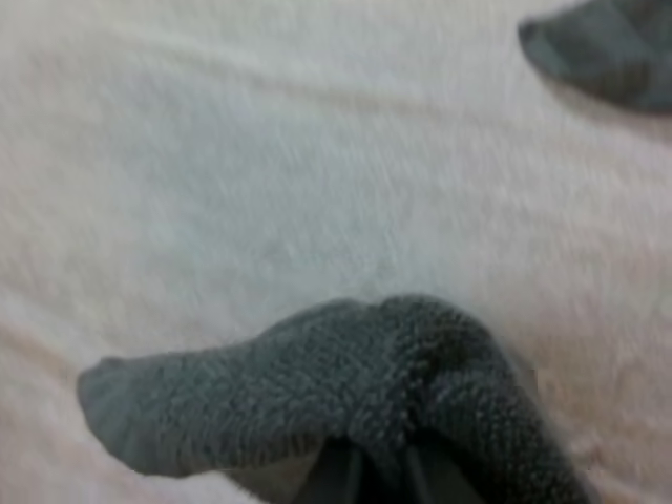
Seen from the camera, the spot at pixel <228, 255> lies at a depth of 40.8 cm.
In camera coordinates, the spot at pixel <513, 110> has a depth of 39.5 cm.
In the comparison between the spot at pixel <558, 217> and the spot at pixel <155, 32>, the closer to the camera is the spot at pixel <558, 217>.
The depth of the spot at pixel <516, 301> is 36.1 cm.
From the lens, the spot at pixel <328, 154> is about 41.4 cm away.
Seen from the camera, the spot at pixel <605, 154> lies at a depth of 37.5 cm.
